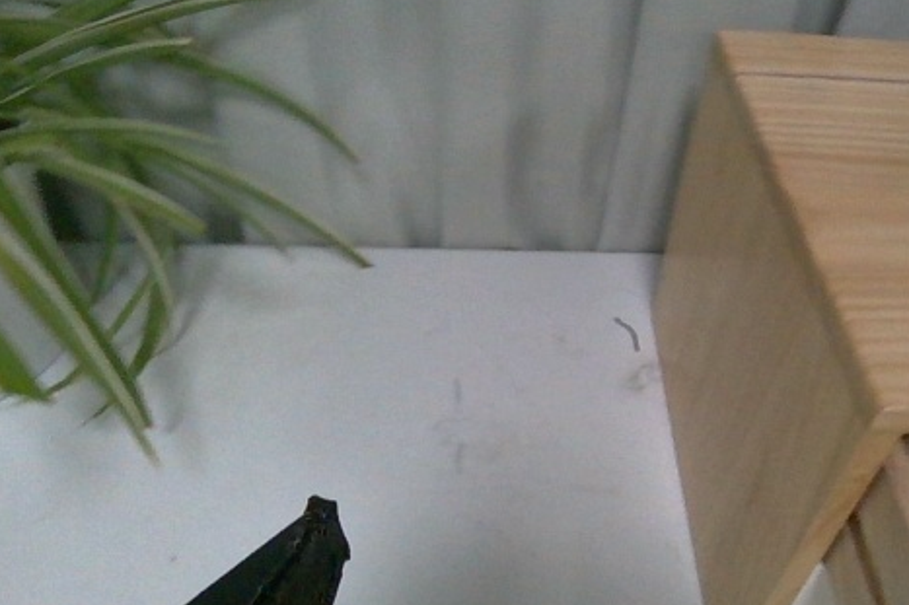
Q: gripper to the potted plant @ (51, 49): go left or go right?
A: left
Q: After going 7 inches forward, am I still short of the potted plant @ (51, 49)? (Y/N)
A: Y
